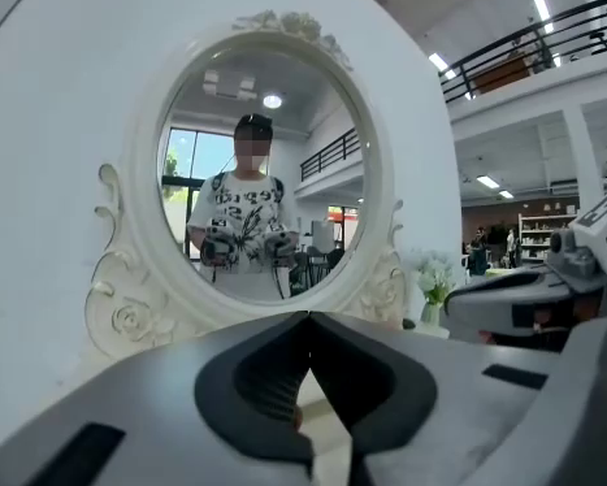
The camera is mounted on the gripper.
measured depth of the surface at (309, 50):
326 mm
the surface at (326, 293) or the surface at (452, 112) farther away:
the surface at (452, 112)
the surface at (251, 37) distance from lens:
266 mm
est. distance the surface at (452, 112) to the surface at (219, 295):
3173 mm
viewer distance to the surface at (219, 295):
307 mm
camera range to the surface at (415, 238):
514 mm
the surface at (143, 226) distance from viewpoint:
235 mm
